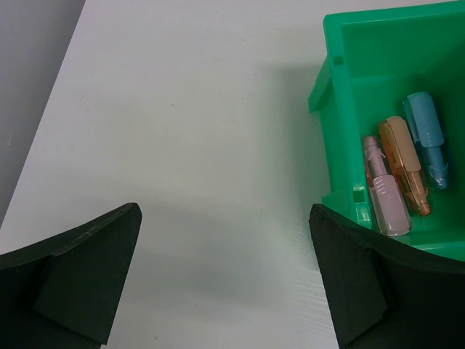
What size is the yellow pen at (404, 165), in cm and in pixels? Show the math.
Real size ≈ 8.4 cm
Endpoints: (388, 118), (422, 215)
Size in pixels = sqrt((422 - 388)^2 + (215 - 118)^2) = 103 px
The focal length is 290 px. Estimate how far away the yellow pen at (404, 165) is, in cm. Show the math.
Distance from the camera = focal length * real size / size in pixels = 290 * 8.4 / 103 = 23.7 cm
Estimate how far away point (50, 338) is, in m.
0.081
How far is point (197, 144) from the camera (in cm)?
26.0
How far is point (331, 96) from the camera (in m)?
0.201
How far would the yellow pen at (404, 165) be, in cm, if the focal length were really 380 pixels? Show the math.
Distance from the camera = focal length * real size / size in pixels = 380 * 8.4 / 103 = 31.0 cm
